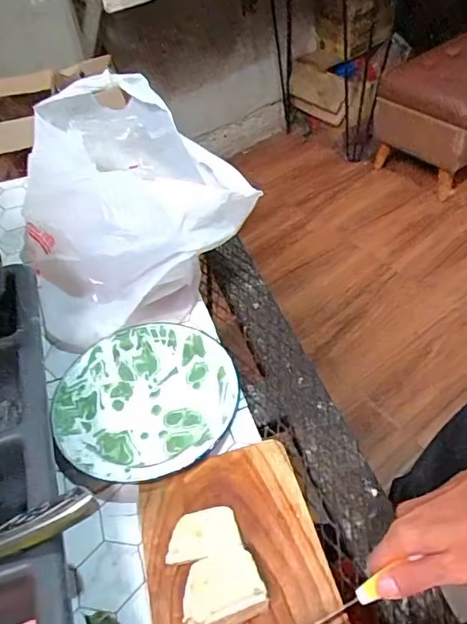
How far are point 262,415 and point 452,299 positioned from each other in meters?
1.338

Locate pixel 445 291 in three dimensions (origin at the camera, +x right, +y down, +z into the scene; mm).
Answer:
(755, -73, 1734)

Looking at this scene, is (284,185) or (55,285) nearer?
(55,285)

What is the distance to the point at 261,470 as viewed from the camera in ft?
1.699

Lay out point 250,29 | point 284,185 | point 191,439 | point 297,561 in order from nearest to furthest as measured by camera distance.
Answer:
point 297,561
point 191,439
point 250,29
point 284,185

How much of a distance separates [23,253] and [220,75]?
1.649 m

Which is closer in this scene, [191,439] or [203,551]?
[203,551]

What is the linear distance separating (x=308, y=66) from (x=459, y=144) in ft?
2.756

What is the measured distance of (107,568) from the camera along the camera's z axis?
48.1 cm

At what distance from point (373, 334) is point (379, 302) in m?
0.153

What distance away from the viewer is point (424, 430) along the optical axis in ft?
4.571

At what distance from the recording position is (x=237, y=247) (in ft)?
2.570

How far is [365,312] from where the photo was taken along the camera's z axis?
66.98 inches

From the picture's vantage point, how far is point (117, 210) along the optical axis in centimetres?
61.2

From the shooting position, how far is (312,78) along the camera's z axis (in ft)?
7.570

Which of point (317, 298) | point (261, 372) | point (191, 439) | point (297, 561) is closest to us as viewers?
point (297, 561)

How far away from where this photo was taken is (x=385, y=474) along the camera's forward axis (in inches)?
53.25

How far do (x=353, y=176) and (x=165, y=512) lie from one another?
6.636 ft

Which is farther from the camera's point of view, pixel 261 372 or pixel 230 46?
pixel 230 46

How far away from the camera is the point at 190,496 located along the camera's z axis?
49.9 cm

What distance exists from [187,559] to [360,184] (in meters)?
2.013

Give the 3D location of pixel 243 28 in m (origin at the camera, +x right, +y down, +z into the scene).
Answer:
(0.038, -1.126, 1.932)

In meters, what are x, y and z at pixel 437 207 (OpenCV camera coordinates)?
(0.855, -0.436, 2.031)
